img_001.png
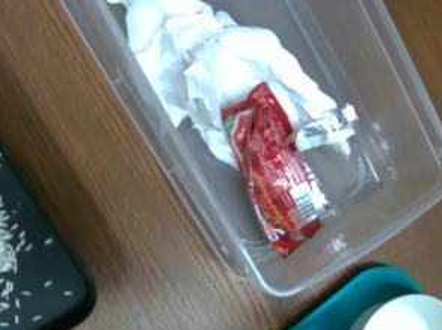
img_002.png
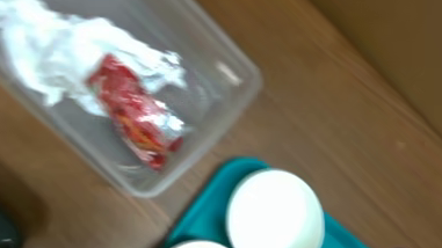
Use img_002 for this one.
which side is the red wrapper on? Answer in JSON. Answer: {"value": "left"}
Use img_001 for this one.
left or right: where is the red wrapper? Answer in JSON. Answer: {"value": "right"}
